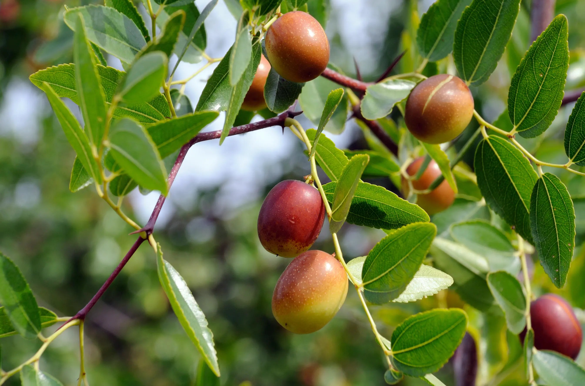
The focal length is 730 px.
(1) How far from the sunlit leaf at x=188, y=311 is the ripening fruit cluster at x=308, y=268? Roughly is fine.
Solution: 4 cm
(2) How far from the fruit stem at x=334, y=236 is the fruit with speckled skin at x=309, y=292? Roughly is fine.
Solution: 2 cm
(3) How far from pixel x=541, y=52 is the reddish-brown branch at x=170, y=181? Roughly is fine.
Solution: 13 cm
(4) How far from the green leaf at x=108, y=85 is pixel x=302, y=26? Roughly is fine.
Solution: 7 cm
